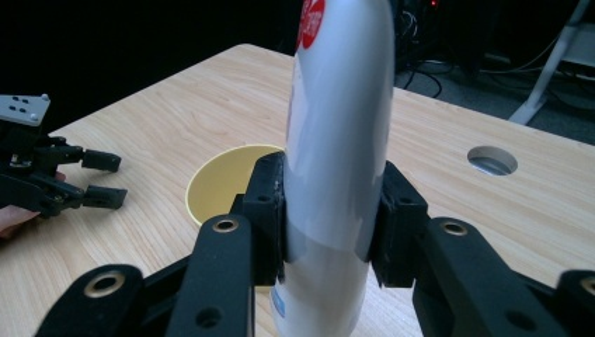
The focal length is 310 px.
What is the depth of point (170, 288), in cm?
6.6
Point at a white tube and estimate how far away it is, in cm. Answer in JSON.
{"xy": [340, 108], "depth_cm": 6.2}
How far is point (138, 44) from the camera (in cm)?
80.8
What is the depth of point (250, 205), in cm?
7.6
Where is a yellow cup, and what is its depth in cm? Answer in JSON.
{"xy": [219, 180], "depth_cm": 24.3}
